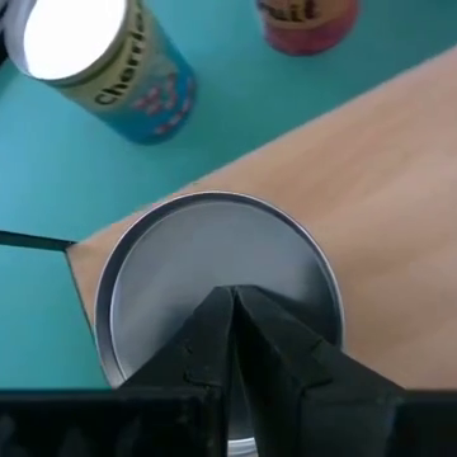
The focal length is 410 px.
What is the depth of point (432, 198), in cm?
18.0
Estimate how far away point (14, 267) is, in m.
0.303
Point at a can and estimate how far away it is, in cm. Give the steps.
Position in the image: (307, 24)
Edges: (264, 27), (351, 27)
Apparent size = 351 − 264 = 87 px
True size ≈ 4.9 cm
Depth = focal length × true size / apparent size = 410 × 4.9 / 87 = 23.1 cm
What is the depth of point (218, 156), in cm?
26.1
